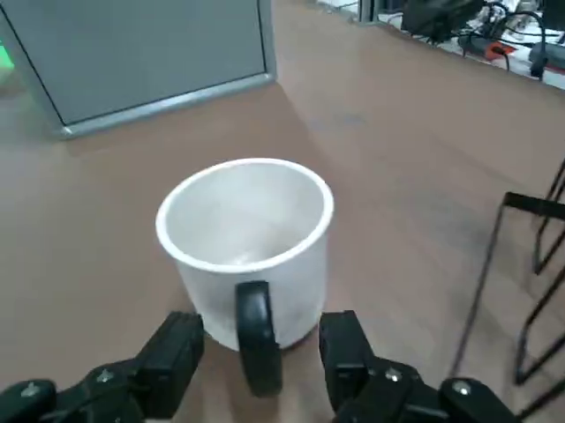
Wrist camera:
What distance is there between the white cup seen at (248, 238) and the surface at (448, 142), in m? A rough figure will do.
0.28 m

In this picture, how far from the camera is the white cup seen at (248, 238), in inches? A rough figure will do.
9 in

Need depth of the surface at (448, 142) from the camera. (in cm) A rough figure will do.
39 cm

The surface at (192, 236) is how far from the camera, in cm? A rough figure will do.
20 cm

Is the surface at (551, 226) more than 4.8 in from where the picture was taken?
yes

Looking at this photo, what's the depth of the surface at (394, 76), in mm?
560 mm

